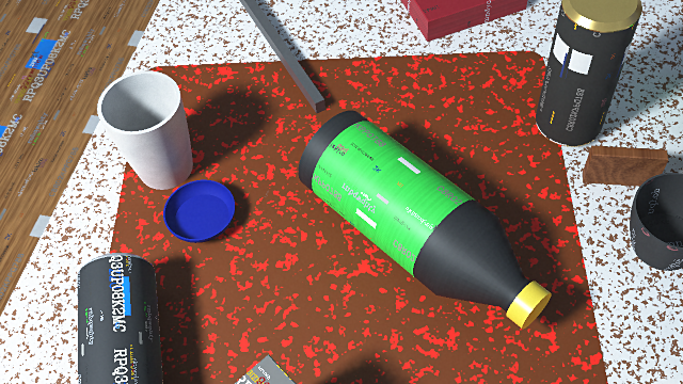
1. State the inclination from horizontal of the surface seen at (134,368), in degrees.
34
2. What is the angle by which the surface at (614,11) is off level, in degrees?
0
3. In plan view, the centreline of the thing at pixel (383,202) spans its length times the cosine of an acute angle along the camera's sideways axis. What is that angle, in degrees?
46
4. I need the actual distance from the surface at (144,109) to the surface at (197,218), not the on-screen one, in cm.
10
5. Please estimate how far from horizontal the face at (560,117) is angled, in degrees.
90
